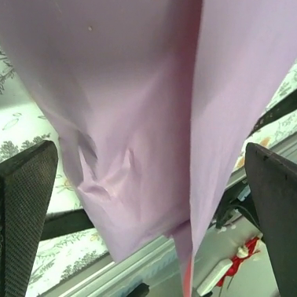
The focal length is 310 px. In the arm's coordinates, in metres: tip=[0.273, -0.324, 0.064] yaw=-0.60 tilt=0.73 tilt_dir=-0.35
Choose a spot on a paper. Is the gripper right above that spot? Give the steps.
Paper: at (134, 38)
Where the gripper would land: (113, 116)
Offset right in the image ≈ 0.017 m
Offset up in the image ≈ 0.041 m
Image right, in the arm's axes = (cos(yaw), sin(yaw)) = (cos(-0.60), sin(-0.60)) = (0.825, -0.565)
Image up, in the arm's axes = (-sin(yaw), cos(yaw)) = (0.565, 0.825)
Move = offset right * image right + offset up * image up = 0.017 * (0.825, -0.565) + 0.041 * (0.565, 0.825) = (0.037, 0.024) m
New position = tip + move = (0.273, -0.324) + (0.037, 0.024) = (0.310, -0.300) m
Length of the move = sqrt(0.037^2 + 0.024^2) = 0.044 m
Lined up (within 0.02 m)? 0.044 >= 0.02, so no
